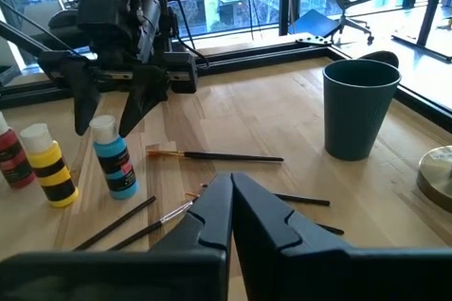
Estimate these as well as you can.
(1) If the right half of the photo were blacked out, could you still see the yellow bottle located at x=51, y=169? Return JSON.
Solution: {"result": "yes"}
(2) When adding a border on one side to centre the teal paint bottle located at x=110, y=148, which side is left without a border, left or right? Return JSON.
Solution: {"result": "right"}
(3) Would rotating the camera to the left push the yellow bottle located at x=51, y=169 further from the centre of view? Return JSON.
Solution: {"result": "no"}
